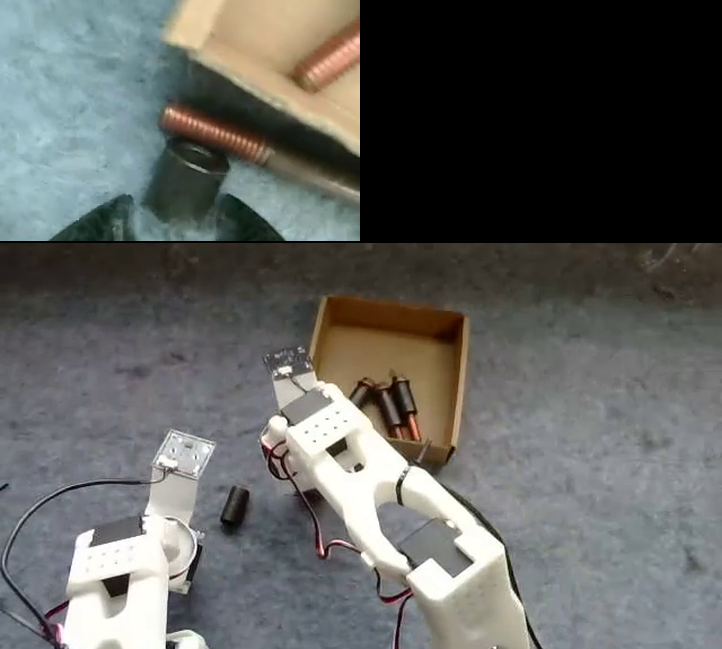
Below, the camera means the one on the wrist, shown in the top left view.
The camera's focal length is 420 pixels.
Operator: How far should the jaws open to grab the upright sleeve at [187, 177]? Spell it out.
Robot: eighteen millimetres
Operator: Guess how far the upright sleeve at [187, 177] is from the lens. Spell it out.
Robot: one hundred eight millimetres
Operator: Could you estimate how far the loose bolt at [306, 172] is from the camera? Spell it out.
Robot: one hundred ten millimetres
